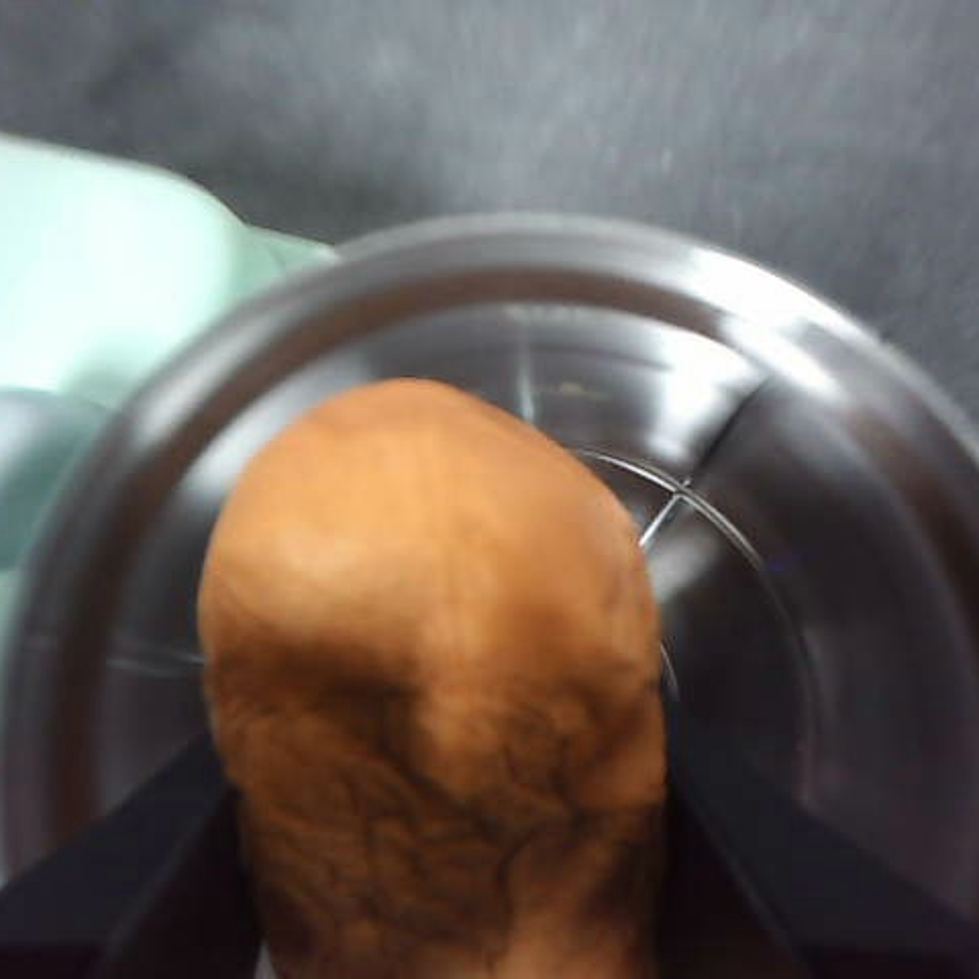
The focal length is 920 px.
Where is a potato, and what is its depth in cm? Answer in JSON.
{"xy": [443, 684], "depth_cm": 7.8}
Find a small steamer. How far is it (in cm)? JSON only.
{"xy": [841, 614], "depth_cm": 14.1}
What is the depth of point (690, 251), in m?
0.13
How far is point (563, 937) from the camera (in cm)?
8.3
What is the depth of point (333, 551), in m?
0.08
